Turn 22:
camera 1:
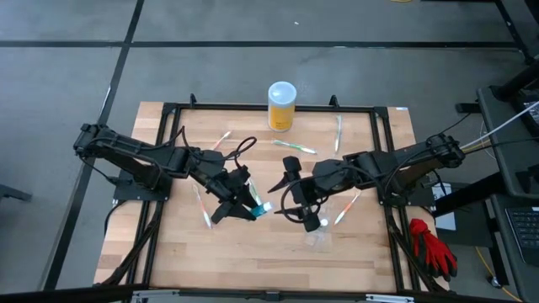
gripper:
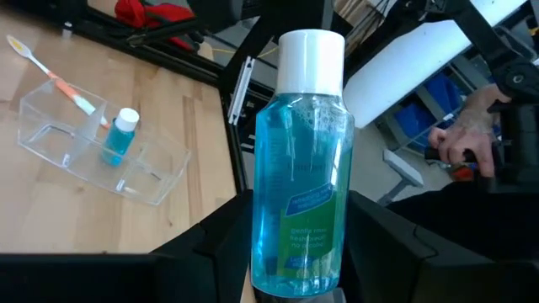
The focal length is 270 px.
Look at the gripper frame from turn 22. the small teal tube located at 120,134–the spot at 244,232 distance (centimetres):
32
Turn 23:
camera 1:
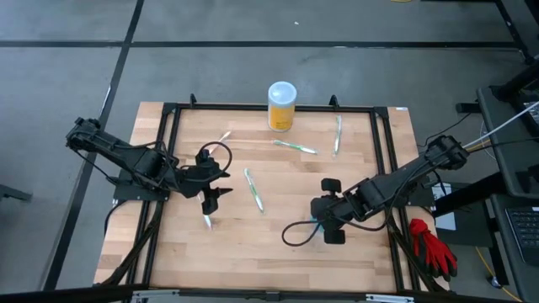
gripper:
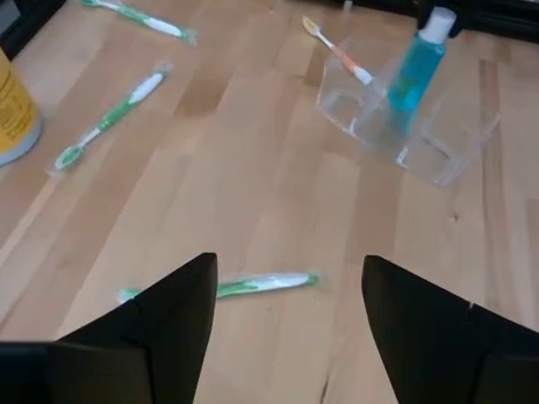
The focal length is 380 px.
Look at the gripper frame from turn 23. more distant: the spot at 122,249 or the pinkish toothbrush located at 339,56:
pinkish toothbrush located at 339,56
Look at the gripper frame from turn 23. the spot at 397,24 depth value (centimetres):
59
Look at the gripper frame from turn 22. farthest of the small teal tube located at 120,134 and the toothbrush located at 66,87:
toothbrush
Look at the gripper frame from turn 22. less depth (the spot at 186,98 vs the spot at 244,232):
spot at 244,232
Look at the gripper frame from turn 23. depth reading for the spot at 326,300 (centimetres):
36
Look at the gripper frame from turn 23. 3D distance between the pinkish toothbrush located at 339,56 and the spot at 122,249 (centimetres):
39
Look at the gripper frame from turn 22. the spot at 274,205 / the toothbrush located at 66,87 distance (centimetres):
46
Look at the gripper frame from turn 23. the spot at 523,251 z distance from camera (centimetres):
41
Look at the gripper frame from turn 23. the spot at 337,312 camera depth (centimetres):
35
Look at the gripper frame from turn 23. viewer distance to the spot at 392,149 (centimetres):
46
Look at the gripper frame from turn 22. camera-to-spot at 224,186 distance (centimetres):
49
